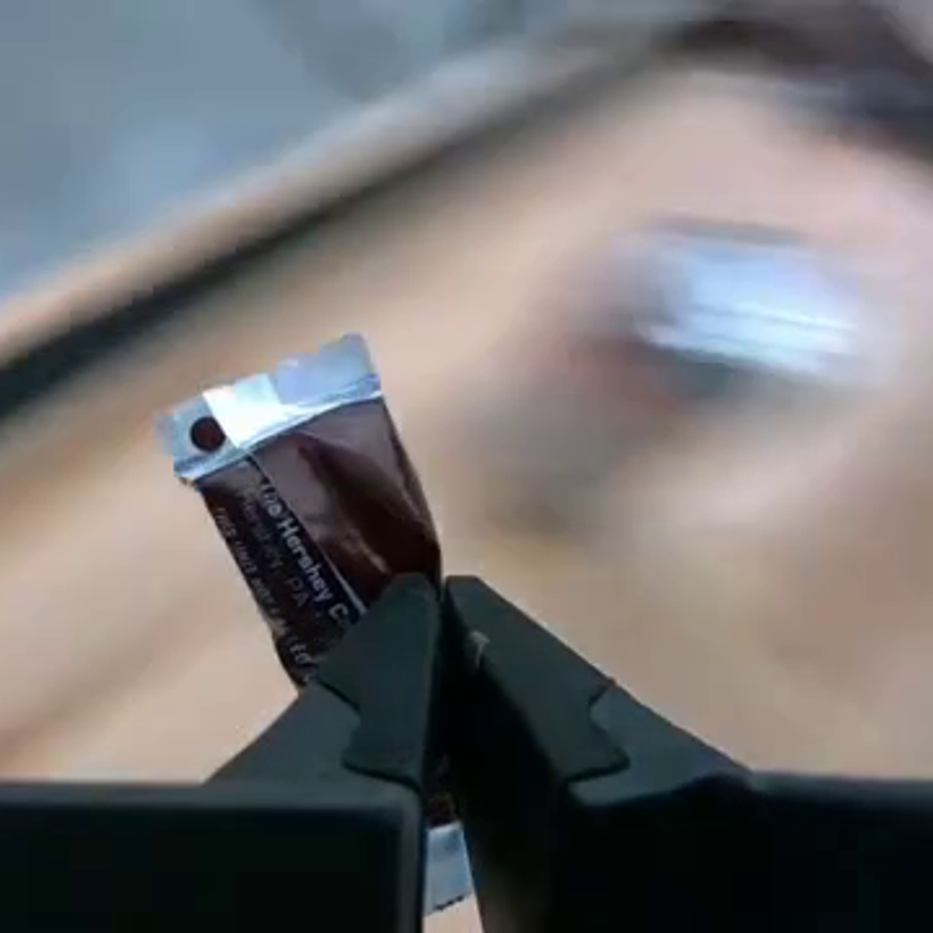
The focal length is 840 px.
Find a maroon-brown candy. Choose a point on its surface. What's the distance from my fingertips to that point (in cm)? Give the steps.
Where the fingertips would meet: pixel (443, 620), depth ~ 11.0 cm
Maroon-brown candy: pixel (307, 506), depth ~ 10.8 cm
Forward = object depth - fingertip depth = 10.8 - 11.0 = -0.2 cm
Right of the fingertips ~ -1.8 cm
Down from the fingertips ~ -1.5 cm
Distance = sqrt(forward**2 + right**2 + down**2) = sqrt((-0.2)**2 + (-1.8)**2 + (-1.5)**2) = 2.4 cm
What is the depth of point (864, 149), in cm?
47.9
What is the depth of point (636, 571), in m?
0.332
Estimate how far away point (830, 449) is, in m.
0.385
